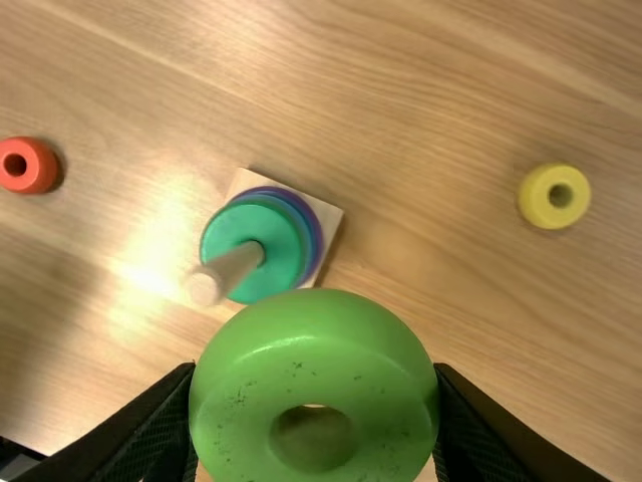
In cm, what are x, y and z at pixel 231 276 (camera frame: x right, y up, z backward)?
(-2.9, -1.2, -13.6)

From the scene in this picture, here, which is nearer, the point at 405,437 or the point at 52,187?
the point at 405,437

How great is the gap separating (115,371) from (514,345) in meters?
0.328

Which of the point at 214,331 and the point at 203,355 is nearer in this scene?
the point at 203,355

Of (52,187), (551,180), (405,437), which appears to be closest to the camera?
(405,437)

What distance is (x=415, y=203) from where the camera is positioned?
30.1cm

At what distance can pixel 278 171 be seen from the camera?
0.301 meters

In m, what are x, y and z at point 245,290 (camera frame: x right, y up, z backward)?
(-0.038, -0.027, -0.217)

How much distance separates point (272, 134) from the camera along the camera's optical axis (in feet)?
0.976

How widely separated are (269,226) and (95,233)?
0.594 ft

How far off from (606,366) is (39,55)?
510 millimetres

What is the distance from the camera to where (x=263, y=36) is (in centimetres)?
28.9

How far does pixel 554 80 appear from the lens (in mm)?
289

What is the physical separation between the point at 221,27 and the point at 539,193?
0.866ft

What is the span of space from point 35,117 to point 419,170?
301 millimetres

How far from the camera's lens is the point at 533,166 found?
0.973 feet

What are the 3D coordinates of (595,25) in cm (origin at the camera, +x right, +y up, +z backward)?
(20.7, 16.0, -28.4)

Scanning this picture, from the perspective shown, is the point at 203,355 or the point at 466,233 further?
the point at 466,233

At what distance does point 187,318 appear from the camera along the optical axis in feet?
1.035

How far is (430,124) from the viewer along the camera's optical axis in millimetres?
294

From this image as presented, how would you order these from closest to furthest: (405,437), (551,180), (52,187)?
(405,437) < (551,180) < (52,187)

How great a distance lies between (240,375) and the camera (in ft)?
0.237
